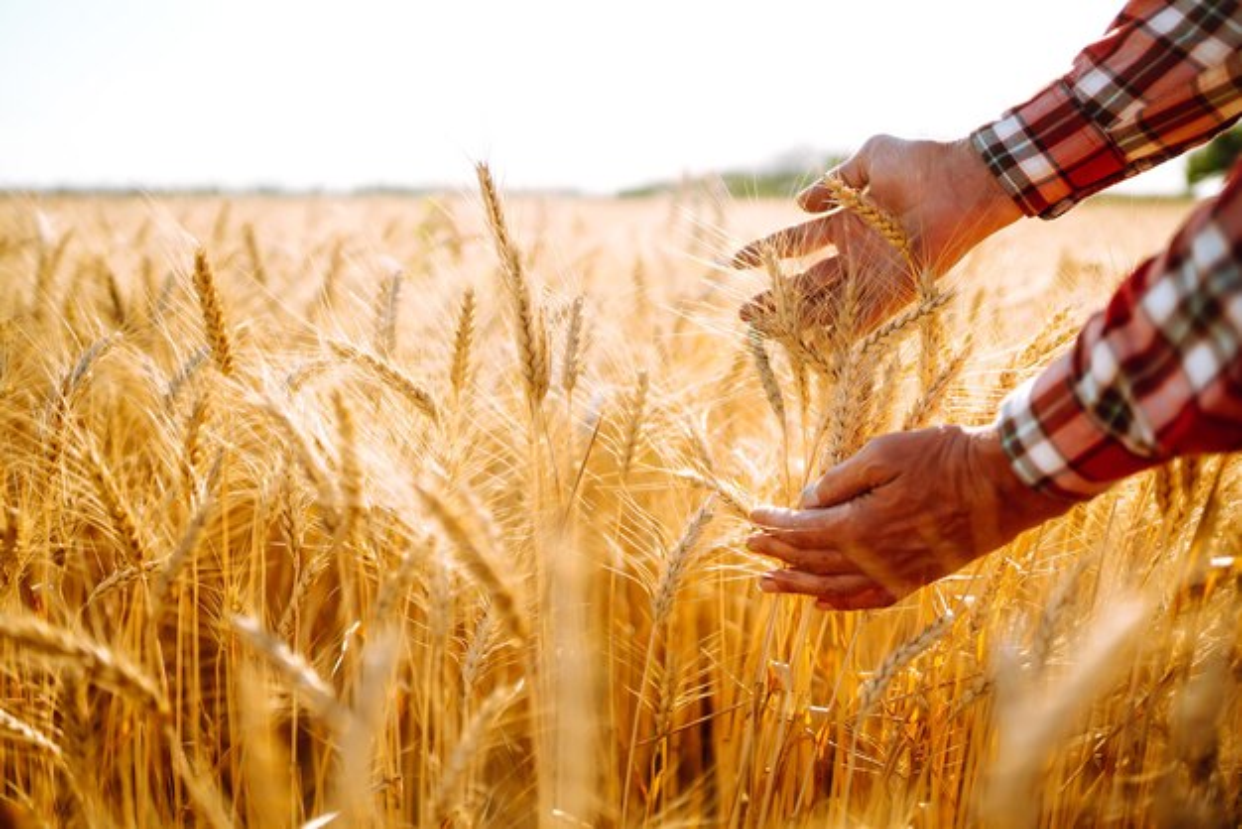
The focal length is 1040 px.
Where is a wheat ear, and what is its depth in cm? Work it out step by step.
Pixel: (518, 296)
Edge pixels: (485, 165), (542, 399)
Size in the image = sqrt((542 - 485)^2 + (399 - 165)^2) = 241 px
Actual size: about 11.0 cm
Depth = focal length * actual size / size in the image = 1040 * 11.0 / 241 = 47.5 cm
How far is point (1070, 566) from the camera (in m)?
0.527
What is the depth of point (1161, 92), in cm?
54.1
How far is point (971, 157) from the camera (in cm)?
58.8
